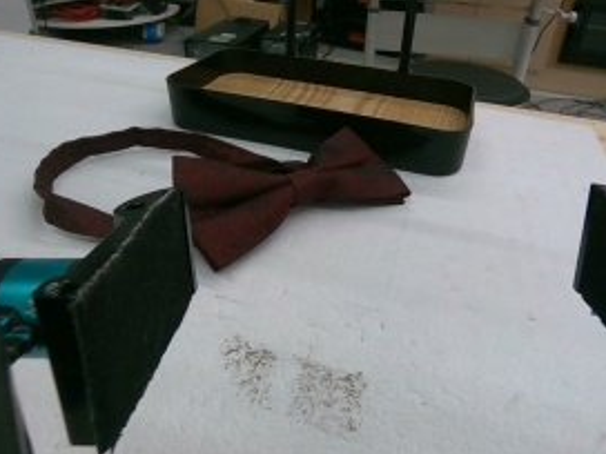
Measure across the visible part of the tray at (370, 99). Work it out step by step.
Real size ~ 20.0 cm
Edges: (167, 82), (468, 132)
Size in pixels = sqrt((468 - 167)**2 + (132 - 82)**2) = 305 px
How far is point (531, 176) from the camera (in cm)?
29.9
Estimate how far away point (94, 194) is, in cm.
24.8
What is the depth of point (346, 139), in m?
0.28
